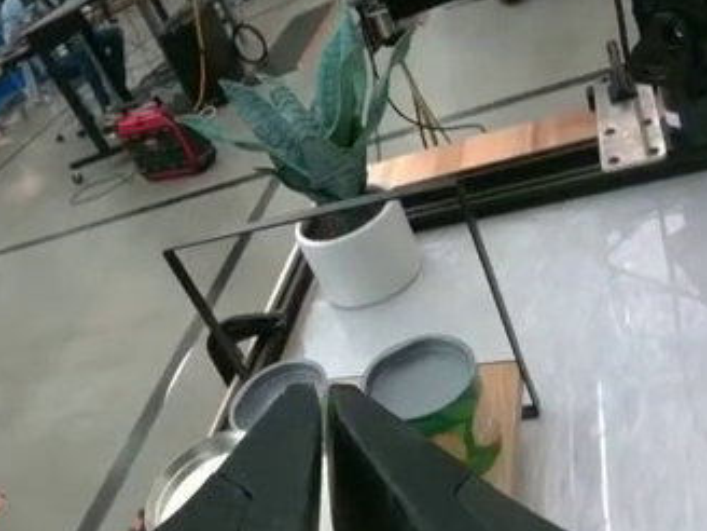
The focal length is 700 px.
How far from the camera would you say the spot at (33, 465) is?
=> Roughly 86.5 inches.
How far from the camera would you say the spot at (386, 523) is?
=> Roughly 2.8 inches.
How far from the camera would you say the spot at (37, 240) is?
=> Roughly 157.2 inches.
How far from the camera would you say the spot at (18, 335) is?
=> Roughly 120.3 inches.
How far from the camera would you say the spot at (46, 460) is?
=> Roughly 86.4 inches.
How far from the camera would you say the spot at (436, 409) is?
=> Roughly 14.1 inches.
